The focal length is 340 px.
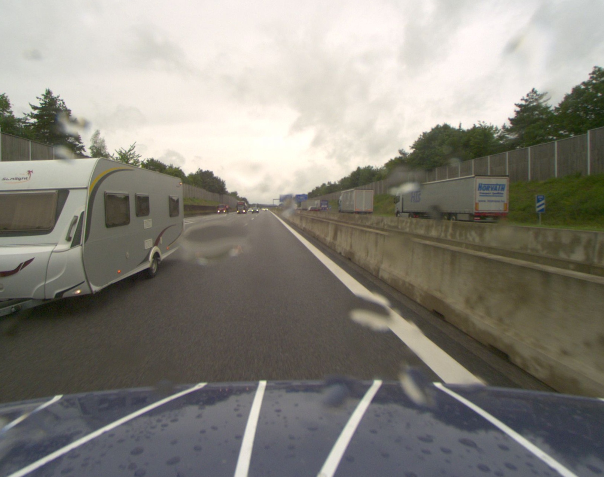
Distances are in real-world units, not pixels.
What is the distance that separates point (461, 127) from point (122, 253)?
243ft

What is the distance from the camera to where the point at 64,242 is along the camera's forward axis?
179 inches

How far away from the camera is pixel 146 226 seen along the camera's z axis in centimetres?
693

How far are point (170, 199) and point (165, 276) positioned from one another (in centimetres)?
221

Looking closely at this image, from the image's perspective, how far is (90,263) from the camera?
4.68 meters

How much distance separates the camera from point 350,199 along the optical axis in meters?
50.2

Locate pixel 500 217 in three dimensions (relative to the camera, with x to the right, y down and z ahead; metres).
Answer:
(13.49, -1.59, 25.51)

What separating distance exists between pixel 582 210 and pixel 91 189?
3872 centimetres

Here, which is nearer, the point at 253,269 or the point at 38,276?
the point at 38,276

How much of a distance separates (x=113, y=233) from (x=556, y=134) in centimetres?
5370

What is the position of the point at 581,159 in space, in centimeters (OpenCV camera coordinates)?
(2952, -874, 3992)

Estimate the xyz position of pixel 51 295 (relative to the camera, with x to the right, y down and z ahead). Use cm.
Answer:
(-356, 81, 449)

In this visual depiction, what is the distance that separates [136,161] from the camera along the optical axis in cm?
6213

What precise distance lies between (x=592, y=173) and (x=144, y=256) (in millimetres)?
46418

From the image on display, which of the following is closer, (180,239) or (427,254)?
(180,239)

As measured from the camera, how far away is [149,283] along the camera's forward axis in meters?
7.42

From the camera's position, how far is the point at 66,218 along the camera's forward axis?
4.58 m

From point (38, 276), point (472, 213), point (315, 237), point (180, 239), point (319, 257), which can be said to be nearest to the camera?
point (38, 276)

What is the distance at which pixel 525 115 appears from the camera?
166 feet

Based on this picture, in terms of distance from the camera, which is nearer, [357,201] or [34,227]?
[34,227]

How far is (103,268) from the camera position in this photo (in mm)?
5041

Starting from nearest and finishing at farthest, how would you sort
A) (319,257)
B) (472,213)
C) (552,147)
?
1. (319,257)
2. (472,213)
3. (552,147)

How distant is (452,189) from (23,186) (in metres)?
31.0
